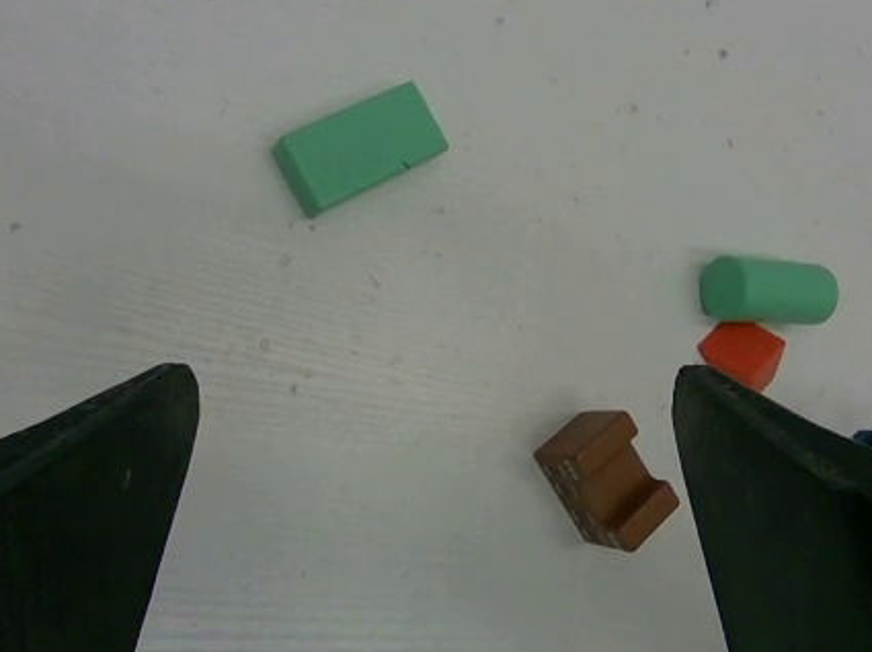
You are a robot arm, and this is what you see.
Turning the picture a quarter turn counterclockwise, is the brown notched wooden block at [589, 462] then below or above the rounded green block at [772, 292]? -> Below
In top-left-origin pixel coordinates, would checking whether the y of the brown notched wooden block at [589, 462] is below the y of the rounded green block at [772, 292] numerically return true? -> No
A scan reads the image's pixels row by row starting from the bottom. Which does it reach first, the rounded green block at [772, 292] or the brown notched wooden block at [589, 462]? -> The brown notched wooden block
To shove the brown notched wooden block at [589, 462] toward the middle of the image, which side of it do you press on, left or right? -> Right
